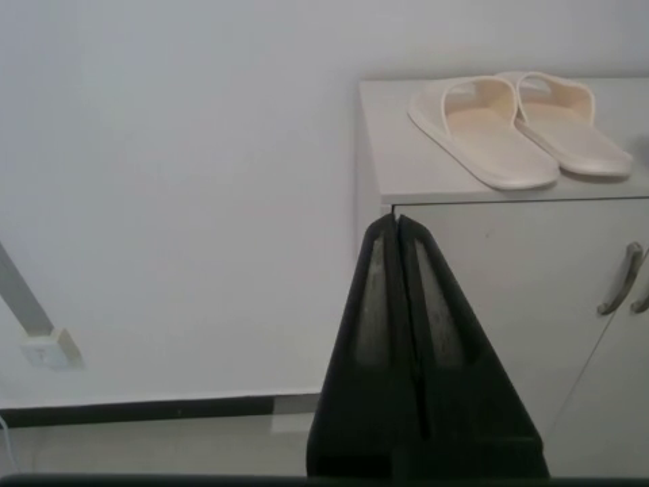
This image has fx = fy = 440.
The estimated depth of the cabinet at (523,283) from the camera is thirty-four centimetres.
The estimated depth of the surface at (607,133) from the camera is thirty-six centimetres.
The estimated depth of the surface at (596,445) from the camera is fifty-four centimetres.
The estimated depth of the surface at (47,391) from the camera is seventy-nine centimetres.
